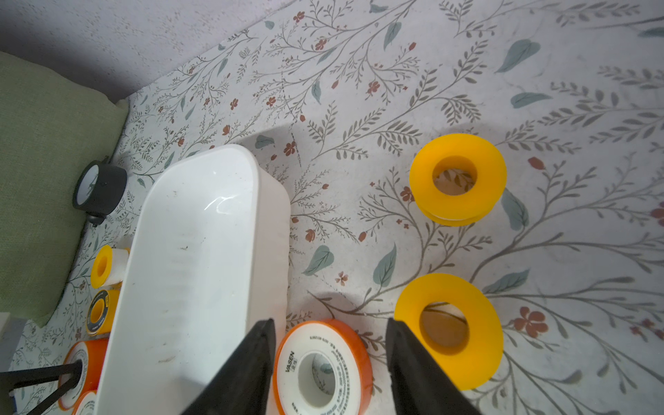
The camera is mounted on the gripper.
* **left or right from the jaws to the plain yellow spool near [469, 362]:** right
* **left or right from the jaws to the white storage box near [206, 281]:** left
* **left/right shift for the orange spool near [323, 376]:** left: 0.5 centimeters
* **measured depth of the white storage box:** 27.0 centimeters
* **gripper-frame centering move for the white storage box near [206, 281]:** left: 14.4 centimeters; down: 10.9 centimeters
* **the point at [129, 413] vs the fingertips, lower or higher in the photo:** lower
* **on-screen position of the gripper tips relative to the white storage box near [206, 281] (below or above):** below
